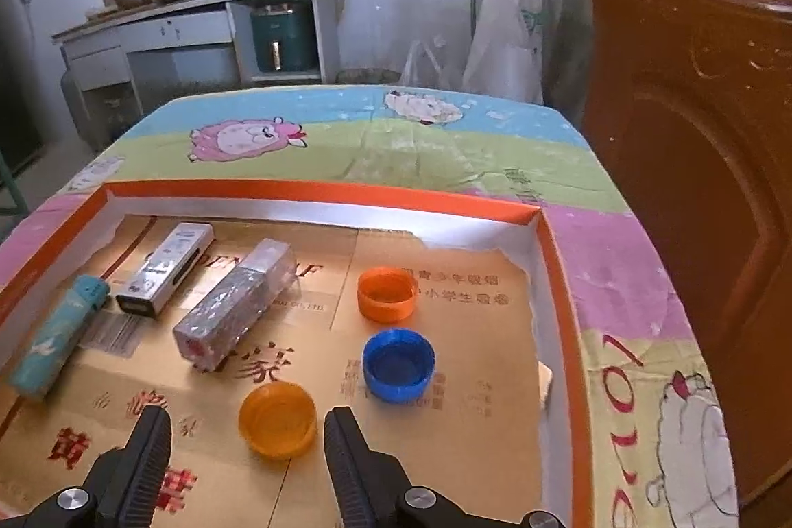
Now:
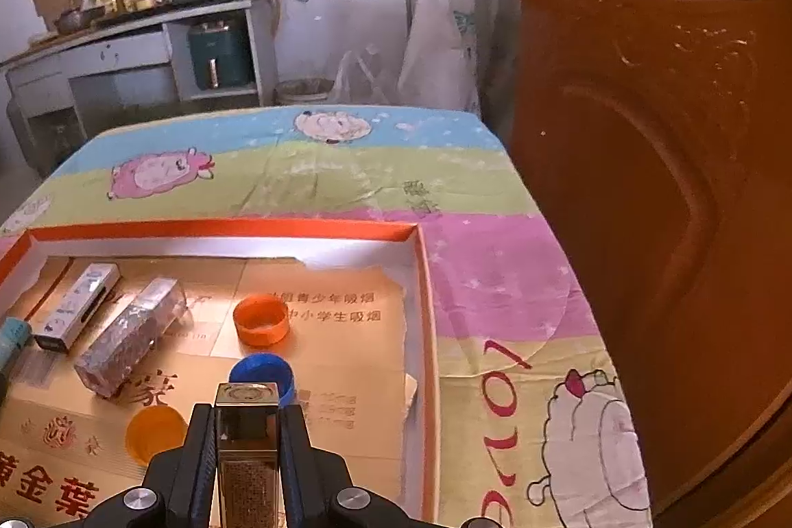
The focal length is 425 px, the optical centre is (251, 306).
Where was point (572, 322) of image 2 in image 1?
[674, 325]
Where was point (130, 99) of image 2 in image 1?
[189, 77]
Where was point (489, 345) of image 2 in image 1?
[607, 340]
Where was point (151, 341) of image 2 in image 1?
[260, 310]
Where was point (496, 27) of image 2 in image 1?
[560, 30]
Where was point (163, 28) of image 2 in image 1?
[227, 7]
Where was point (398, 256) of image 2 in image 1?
[518, 240]
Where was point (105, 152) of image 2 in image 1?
[178, 117]
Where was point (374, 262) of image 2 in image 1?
[494, 245]
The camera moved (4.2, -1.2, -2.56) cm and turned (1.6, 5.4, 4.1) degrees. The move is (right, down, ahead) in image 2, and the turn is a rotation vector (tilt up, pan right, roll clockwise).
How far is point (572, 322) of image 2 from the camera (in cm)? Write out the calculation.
Match in image 1: (674, 325)
Lens distortion: too large to triangulate
Estimated depth: about 20.9 cm
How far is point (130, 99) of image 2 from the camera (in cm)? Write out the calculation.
Match in image 1: (189, 77)
Lens distortion: too large to triangulate
Estimated depth: about 182.6 cm
